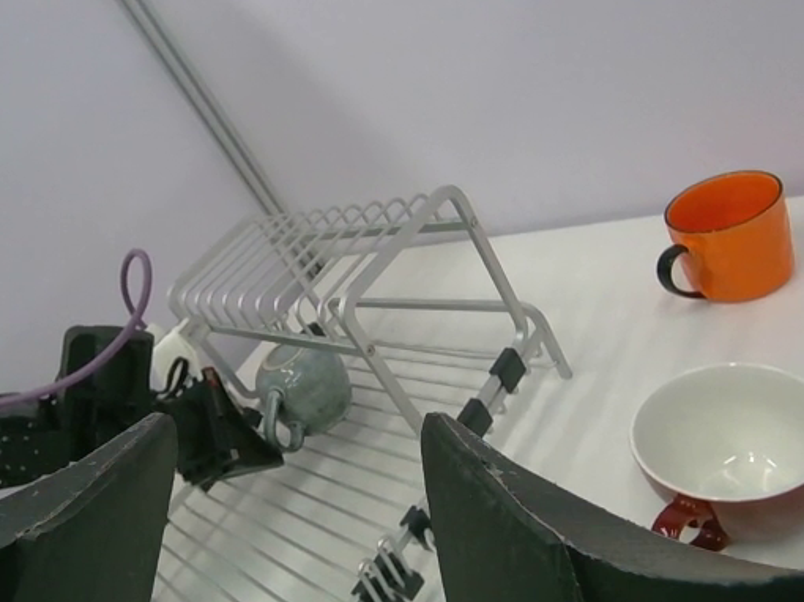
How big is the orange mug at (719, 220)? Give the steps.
Physical size ≈ 11.5 cm
Endpoints: (715, 177), (729, 301)
Apparent size = sqrt((729 - 715)^2 + (301 - 177)^2) = 125 px
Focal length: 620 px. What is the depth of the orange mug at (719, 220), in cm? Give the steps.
Distance = focal length * physical size / apparent size = 620 * 11.5 / 125 = 57.0 cm
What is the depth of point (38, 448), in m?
0.47
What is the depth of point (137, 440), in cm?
12.0
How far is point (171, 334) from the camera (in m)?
0.59
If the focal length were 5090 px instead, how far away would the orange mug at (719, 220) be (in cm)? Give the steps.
Distance = focal length * physical size / apparent size = 5090 * 11.5 / 125 = 468.3 cm
